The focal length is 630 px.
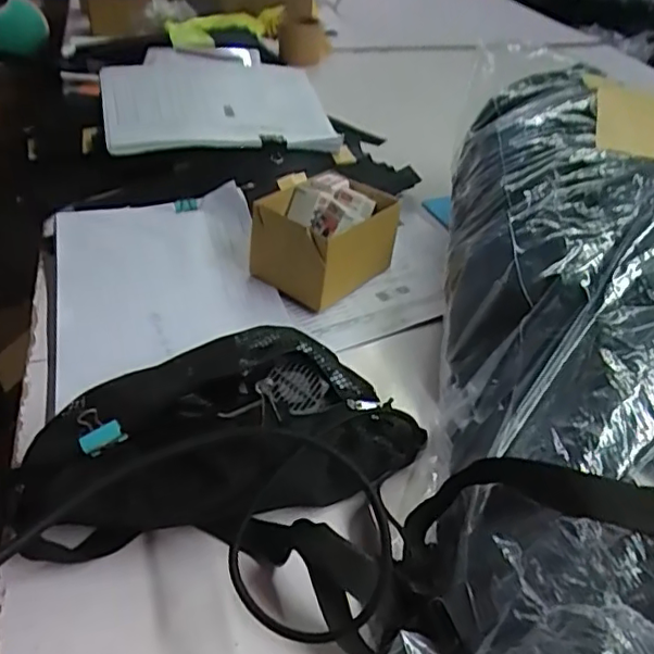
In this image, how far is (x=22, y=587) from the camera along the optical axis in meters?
0.399

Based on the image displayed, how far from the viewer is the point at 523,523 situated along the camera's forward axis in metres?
0.362

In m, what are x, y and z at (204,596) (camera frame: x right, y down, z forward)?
(-0.078, 0.173, 0.400)

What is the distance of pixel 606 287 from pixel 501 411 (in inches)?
4.83

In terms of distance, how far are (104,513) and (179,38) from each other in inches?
42.18

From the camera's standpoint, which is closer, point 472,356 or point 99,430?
point 99,430

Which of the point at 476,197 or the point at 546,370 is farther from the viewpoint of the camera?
the point at 476,197

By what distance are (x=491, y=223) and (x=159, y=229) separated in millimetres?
347

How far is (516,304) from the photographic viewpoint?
1.508 ft

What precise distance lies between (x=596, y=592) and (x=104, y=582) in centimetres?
29.5

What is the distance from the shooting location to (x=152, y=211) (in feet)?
2.387

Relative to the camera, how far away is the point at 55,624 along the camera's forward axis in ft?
1.258

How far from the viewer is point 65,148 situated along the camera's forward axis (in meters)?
0.798

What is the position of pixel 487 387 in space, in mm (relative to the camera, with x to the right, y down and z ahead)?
(114, 43, 448)

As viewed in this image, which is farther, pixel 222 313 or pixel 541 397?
pixel 222 313

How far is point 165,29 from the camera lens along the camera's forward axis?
1.221 m

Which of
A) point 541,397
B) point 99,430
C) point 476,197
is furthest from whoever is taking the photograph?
point 476,197

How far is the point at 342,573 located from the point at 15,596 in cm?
20.8

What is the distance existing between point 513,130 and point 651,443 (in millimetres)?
361

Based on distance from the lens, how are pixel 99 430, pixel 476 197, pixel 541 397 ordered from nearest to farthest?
pixel 99 430, pixel 541 397, pixel 476 197

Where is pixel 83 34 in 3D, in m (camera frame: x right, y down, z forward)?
(-0.506, -0.608, 1.300)

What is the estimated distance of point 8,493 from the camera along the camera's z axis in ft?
1.321

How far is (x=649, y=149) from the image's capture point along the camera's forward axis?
0.538m
